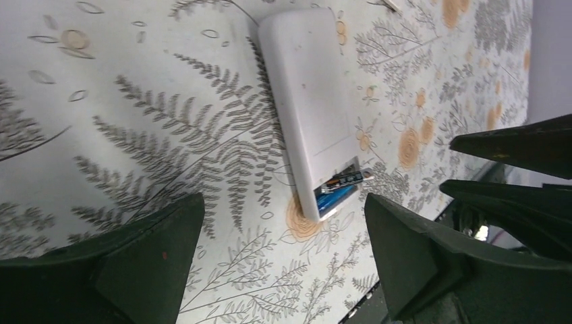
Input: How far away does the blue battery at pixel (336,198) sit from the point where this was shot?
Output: Around 8.2 inches
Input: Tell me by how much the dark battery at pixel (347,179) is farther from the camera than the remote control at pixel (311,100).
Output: Around 1.2 inches
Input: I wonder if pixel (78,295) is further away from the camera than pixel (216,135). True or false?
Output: False
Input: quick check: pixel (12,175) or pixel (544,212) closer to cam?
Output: Pixel (12,175)
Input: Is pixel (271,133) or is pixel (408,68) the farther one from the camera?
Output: Pixel (408,68)
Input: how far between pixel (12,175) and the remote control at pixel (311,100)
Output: Around 5.5 inches
